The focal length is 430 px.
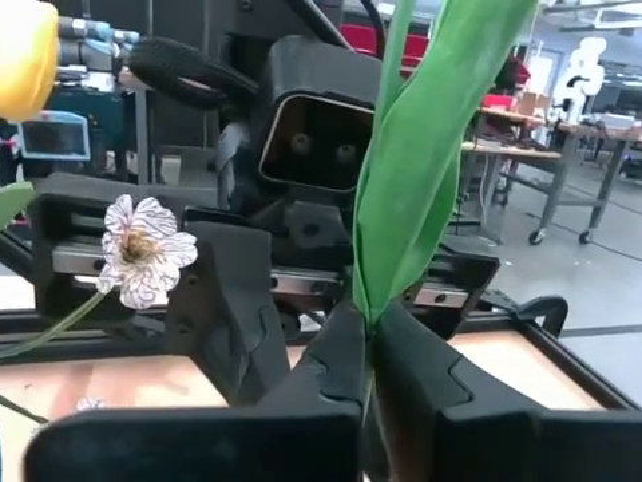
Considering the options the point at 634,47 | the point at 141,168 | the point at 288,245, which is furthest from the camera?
the point at 634,47

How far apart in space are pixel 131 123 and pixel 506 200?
3.581m

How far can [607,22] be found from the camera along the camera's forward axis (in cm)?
466.9

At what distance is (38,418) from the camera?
35.5 centimetres

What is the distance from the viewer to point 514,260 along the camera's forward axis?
10.181 feet

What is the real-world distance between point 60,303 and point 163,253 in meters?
0.049

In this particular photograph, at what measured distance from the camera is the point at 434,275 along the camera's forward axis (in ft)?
0.570

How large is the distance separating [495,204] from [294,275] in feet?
14.910

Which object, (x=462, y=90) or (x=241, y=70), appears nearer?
(x=462, y=90)

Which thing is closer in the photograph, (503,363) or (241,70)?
(241,70)

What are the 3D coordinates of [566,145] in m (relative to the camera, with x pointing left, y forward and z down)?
(-1.879, 3.252, -0.731)

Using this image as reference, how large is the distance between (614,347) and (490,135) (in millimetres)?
2053

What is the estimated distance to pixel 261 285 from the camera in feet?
0.457

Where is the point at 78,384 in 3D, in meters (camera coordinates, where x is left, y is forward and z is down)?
(0.234, 0.416, 0.139)

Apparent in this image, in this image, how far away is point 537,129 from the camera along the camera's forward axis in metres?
3.472

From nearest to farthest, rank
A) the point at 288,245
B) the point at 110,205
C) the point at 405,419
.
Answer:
the point at 405,419 < the point at 110,205 < the point at 288,245

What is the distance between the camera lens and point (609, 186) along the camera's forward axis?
3559 millimetres

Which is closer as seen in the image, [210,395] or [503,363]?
[210,395]

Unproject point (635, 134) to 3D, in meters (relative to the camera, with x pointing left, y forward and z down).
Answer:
(-2.494, 3.342, -0.841)

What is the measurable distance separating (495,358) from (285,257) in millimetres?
458

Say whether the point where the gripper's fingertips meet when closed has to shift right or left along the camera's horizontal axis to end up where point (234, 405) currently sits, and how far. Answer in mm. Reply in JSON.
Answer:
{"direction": "left", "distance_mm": 38}

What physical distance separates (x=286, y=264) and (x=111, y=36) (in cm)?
250.6

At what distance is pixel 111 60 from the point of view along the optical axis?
7.312 ft

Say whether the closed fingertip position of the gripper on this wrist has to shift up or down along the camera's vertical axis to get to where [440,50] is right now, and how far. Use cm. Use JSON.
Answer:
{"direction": "up", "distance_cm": 5.7}

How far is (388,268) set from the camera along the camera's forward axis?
97 mm

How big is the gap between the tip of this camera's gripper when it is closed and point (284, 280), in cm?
6.3

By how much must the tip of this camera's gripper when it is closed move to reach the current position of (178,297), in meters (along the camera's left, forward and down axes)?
(0.059, 0.033, -0.001)
